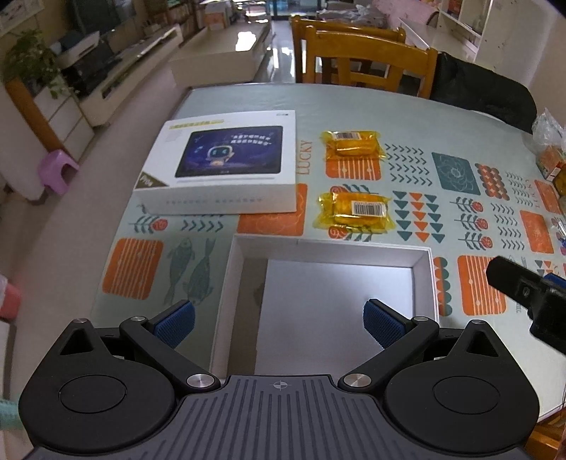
[request] How far off is the empty white box tray at pixel column 422, row 279 from whoever took this picture?
[1] 21.2cm
[2] 10.2cm
[3] 30.6cm
[4] 14.7cm
[reply] 3
[request] How far off is the white tablet box lid at pixel column 226, row 159 from whoever took this picture?
[1] 23.4cm
[2] 37.8cm
[3] 61.1cm
[reply] 2
[request] How far off is pixel column 469, row 78 from whoever took this picture?
[1] 25.0cm
[2] 53.9cm
[reply] 2
[request] How far off is pixel column 283, row 334 from whoever took this picture?
[1] 57.8cm
[2] 31.9cm
[3] 104.5cm
[4] 17.7cm
[reply] 2
[request] How far off is pixel column 372, row 277 from whoever took this picture?
[1] 34.6cm
[2] 8.0cm
[3] 72.0cm
[4] 16.6cm
[reply] 1
[request] How far off is pixel column 415, row 126 from whoever took this picture?
[1] 50.7cm
[2] 107.2cm
[reply] 1
